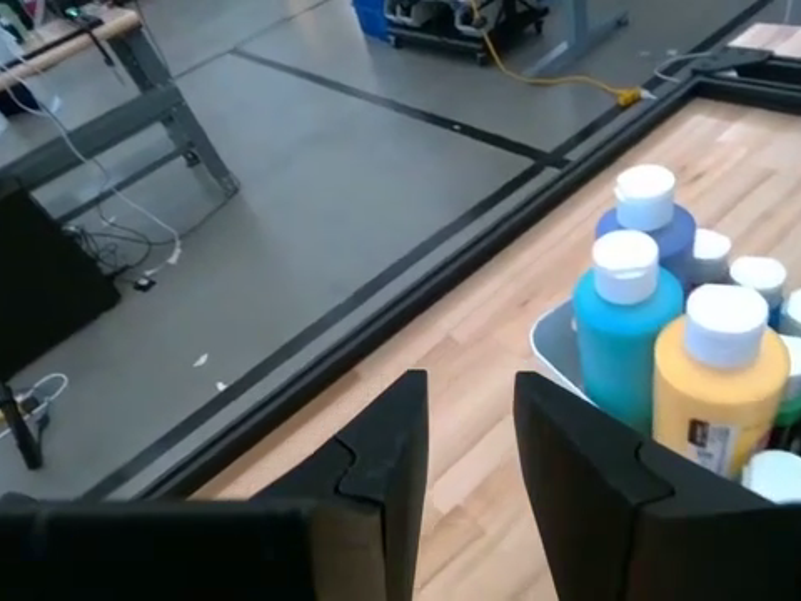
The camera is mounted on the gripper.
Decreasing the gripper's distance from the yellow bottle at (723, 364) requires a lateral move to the right.
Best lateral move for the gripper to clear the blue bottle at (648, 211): left.
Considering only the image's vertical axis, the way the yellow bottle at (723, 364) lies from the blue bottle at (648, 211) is down.
